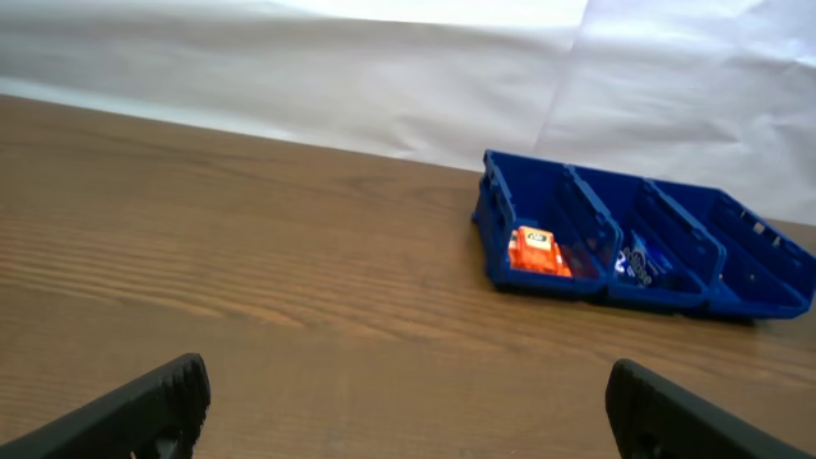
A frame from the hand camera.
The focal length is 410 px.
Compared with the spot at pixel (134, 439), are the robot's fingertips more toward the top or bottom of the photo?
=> The robot's fingertips are nearer the top of the photo than the spot at pixel (134, 439).
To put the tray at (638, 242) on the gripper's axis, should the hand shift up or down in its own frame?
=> It's down in the gripper's frame.
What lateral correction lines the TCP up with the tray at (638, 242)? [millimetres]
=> Roughly 230 millimeters right.
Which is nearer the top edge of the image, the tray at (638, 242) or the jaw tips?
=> The tray at (638, 242) is closer to the top edge than the jaw tips.
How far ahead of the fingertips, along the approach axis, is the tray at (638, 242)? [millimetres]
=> Still 324 millimeters.
